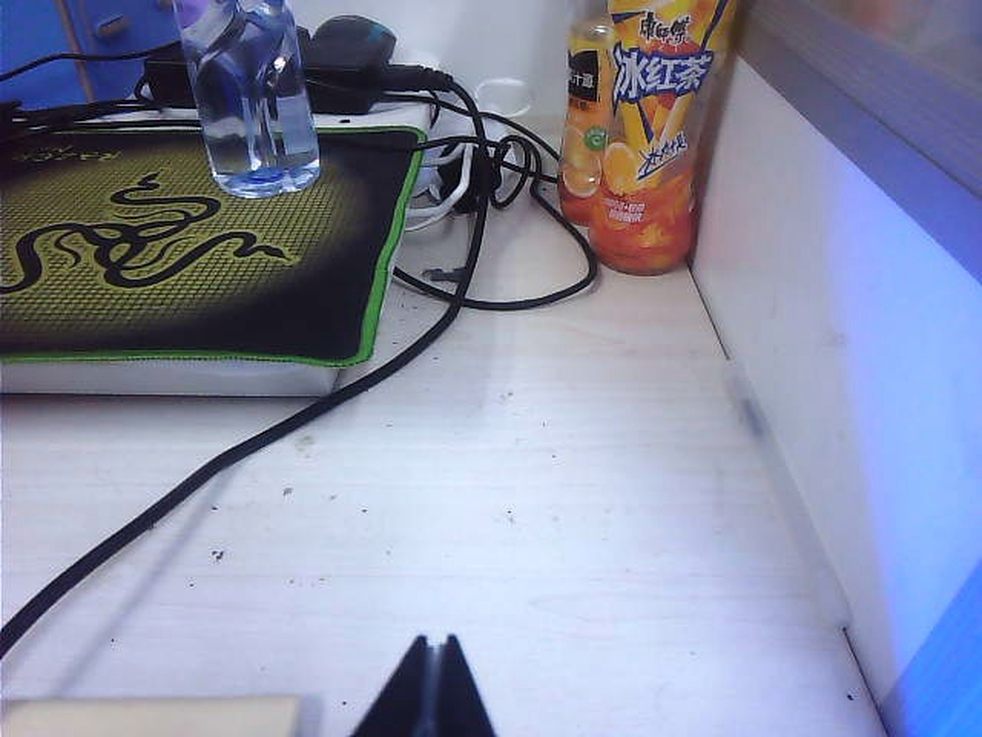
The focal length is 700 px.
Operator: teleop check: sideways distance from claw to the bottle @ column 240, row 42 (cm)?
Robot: Left: 11.9 cm.
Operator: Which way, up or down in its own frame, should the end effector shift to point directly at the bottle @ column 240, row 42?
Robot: Up.
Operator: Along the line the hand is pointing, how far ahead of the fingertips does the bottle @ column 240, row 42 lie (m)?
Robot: Roughly 0.296 m.
